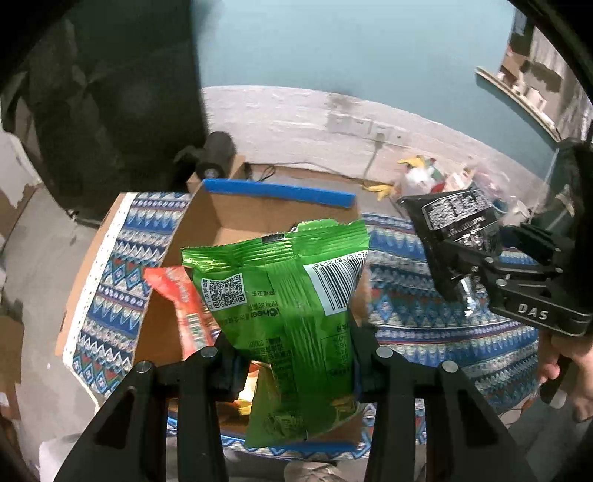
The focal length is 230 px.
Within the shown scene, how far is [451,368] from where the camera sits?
0.061 meters

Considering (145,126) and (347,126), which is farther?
(347,126)

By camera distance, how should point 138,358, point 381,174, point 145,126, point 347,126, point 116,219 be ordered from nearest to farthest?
point 138,358
point 116,219
point 145,126
point 347,126
point 381,174

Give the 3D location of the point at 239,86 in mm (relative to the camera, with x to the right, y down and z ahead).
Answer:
(-206, -611, 675)

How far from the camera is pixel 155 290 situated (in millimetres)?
211

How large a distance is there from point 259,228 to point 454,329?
400 millimetres

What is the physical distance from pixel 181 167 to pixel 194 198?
584 millimetres

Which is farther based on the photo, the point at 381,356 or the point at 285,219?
the point at 285,219

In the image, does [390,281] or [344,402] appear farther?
[390,281]

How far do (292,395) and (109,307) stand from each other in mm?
391

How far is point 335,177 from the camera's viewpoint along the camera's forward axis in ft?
3.293

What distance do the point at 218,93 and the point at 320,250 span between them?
0.911 m

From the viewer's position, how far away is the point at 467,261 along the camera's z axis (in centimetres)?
13.3

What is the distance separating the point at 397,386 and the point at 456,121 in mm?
1016

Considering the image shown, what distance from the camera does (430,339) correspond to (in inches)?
12.11

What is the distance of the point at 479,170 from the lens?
2.262 ft

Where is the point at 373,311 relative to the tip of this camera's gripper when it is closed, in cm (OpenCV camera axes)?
(11.5, 5.5, 18.1)

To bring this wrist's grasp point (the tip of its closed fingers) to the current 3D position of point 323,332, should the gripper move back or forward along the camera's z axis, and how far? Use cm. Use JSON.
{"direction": "back", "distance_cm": 5.0}

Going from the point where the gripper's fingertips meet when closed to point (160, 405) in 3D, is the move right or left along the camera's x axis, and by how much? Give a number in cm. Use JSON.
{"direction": "left", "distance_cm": 4.7}

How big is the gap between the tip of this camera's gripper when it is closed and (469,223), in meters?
0.155

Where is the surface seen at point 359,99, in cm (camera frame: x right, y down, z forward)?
(23.7, -55.0, 67.8)

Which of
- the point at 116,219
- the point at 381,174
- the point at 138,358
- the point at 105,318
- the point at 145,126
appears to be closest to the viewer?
the point at 138,358

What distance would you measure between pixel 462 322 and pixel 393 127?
29.60 inches

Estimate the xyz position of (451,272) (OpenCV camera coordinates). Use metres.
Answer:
(0.124, 0.018, 0.149)

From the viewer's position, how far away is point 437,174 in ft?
2.484

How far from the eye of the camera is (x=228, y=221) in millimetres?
375

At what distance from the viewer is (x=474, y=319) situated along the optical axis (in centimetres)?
33.4
